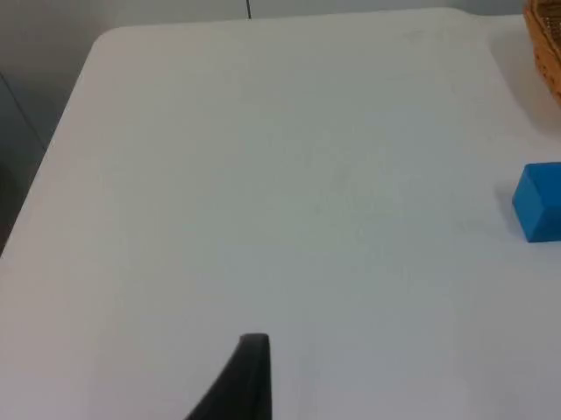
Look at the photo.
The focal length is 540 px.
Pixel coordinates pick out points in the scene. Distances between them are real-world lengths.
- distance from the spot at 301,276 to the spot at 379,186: 13 cm
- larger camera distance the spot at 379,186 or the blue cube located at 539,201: The spot at 379,186
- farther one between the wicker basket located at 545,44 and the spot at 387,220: The wicker basket located at 545,44
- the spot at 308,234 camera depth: 49 cm
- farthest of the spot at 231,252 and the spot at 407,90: The spot at 407,90
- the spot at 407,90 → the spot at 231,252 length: 29 cm
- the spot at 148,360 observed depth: 41 cm
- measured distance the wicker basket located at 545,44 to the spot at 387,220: 27 cm
